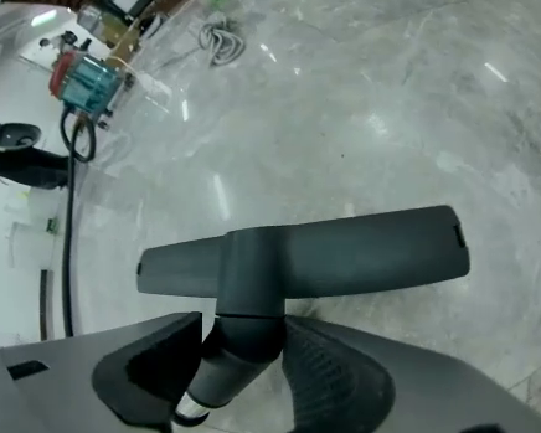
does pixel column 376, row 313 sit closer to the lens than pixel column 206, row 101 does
Yes.

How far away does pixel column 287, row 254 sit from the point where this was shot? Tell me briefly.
The depth is 10.1 cm.

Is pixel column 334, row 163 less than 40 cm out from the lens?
Yes.

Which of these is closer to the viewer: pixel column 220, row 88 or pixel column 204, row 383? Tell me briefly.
Pixel column 204, row 383 is closest.

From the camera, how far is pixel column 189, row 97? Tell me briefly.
32.9 cm, roughly.

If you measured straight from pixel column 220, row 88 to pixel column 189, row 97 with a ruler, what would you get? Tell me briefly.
~9.7 cm

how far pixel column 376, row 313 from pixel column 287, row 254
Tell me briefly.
It comes to 8.4 cm.

